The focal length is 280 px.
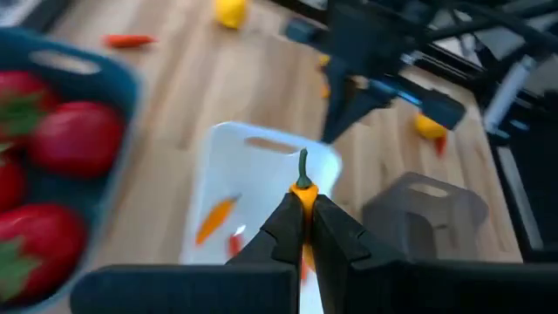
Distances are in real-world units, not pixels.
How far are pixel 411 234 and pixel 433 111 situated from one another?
0.23 metres

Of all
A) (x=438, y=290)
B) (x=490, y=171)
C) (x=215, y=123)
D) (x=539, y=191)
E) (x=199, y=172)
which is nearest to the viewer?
(x=438, y=290)

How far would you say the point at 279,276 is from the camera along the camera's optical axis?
35 millimetres

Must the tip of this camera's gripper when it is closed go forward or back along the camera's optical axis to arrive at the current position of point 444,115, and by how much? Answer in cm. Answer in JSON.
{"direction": "forward", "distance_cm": 10.8}

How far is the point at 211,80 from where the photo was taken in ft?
1.23

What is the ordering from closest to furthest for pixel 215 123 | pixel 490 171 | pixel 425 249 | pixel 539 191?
pixel 215 123, pixel 425 249, pixel 490 171, pixel 539 191

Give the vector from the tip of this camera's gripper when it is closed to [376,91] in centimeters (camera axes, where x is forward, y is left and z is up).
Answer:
(14.1, -7.5, 8.0)

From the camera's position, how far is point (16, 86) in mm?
221

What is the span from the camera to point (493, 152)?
0.56 m

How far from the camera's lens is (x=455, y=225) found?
37.2 cm

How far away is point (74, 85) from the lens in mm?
265

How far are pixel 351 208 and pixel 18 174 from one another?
0.34 m

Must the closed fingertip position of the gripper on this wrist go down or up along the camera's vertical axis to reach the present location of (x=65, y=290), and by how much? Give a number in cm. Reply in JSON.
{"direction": "down", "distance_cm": 6.1}

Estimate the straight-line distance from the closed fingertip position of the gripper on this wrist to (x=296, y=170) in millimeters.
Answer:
215

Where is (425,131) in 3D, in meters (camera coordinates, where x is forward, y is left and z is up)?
(0.478, -0.246, 0.048)

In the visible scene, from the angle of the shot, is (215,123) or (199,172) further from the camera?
(215,123)

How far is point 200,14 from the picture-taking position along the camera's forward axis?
42.0 cm

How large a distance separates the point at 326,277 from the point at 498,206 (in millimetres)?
557

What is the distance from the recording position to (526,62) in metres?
0.55

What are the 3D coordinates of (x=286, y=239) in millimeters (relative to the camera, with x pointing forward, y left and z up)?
(68, -1, -19)

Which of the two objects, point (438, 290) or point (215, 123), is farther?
point (215, 123)

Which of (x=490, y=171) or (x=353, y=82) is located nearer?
(x=353, y=82)

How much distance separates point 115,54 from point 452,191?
44.6 centimetres

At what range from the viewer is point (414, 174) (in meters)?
0.32

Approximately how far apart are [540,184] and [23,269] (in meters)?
0.86

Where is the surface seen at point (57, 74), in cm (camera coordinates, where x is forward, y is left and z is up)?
(25.6, 20.5, 7.8)
